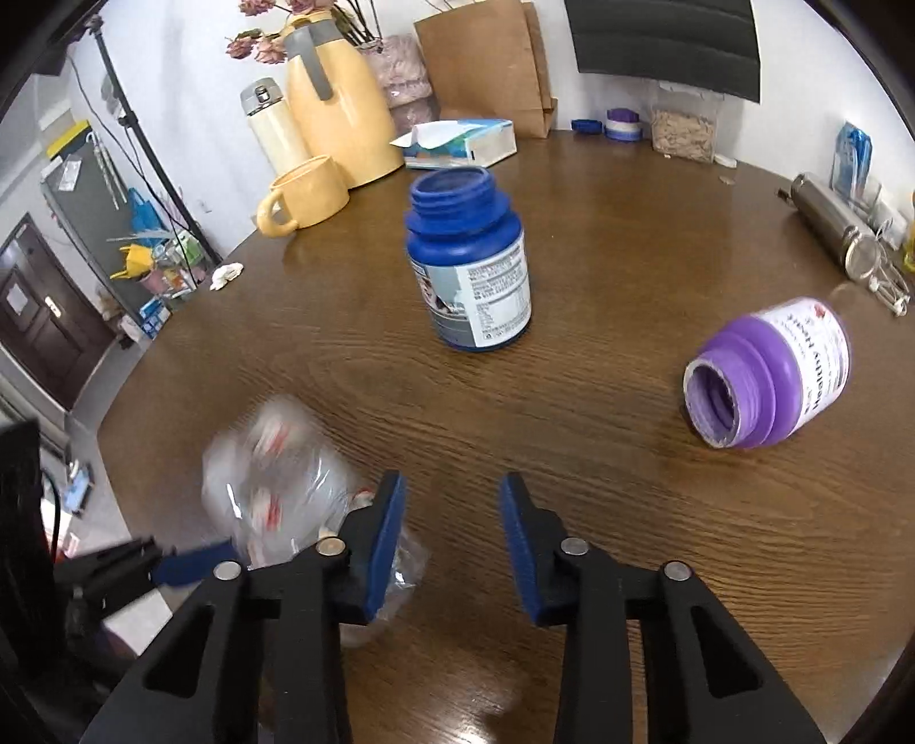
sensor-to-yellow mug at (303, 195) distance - 37.4 centimetres.
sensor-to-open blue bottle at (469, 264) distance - 15.8 centimetres.
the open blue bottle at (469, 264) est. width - 5.9 centimetres.
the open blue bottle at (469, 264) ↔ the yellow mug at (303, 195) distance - 35.0 centimetres.
